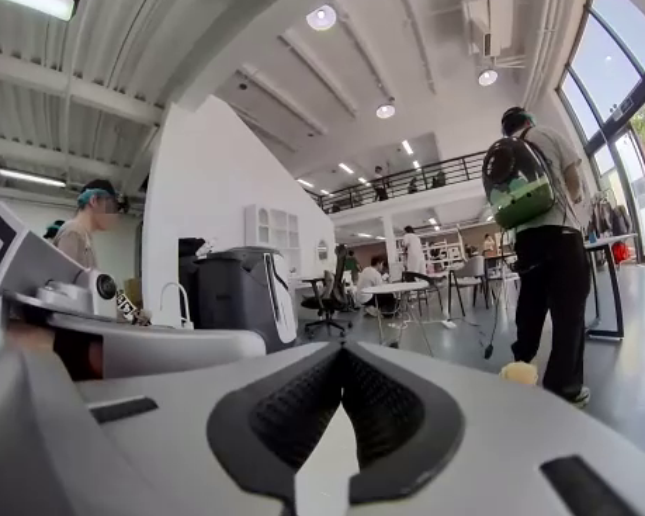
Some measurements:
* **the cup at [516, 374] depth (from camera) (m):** 0.32
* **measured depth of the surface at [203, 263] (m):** 1.65
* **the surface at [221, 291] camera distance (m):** 1.54
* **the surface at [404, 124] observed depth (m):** 5.87
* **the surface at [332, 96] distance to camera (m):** 5.51
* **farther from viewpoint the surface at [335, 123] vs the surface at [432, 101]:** surface at [335, 123]
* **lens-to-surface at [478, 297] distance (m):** 3.17
